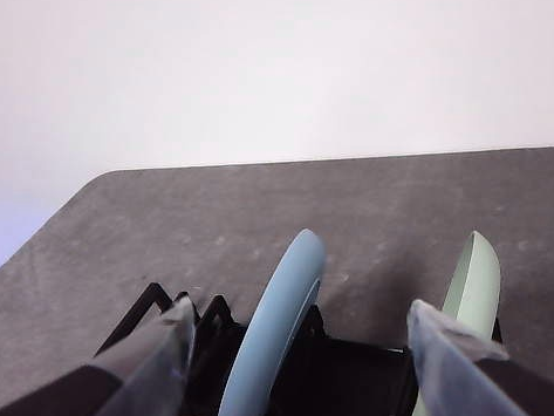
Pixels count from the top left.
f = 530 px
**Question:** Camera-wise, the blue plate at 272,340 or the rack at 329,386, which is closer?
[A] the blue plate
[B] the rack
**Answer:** A

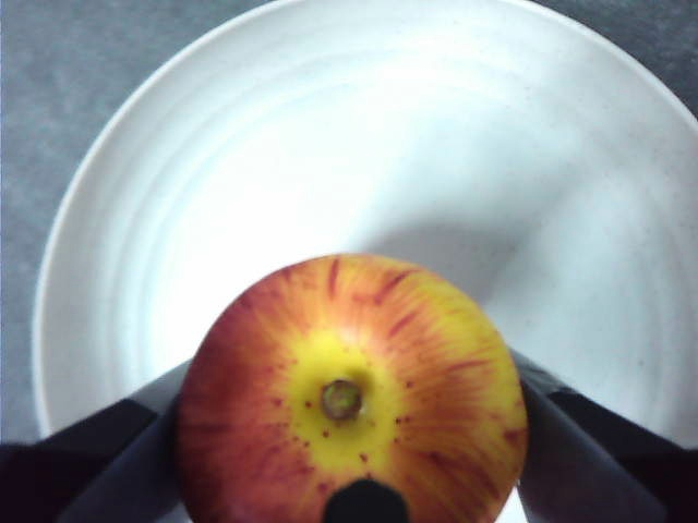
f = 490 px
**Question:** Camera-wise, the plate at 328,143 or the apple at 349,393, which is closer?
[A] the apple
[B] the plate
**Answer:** A

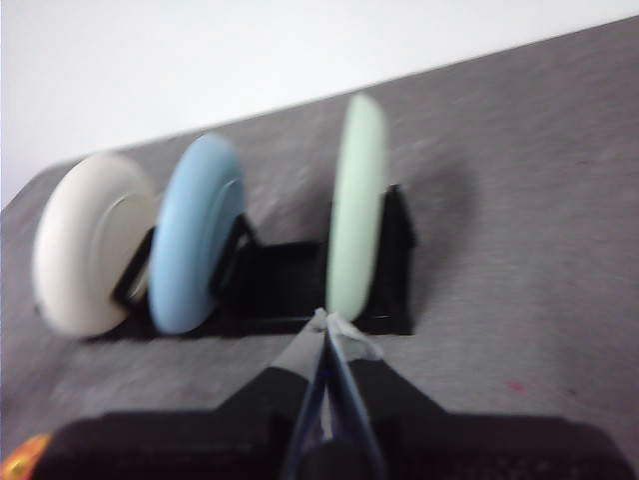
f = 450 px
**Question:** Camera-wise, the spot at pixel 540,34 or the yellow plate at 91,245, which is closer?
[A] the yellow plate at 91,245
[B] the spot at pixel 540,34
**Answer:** A

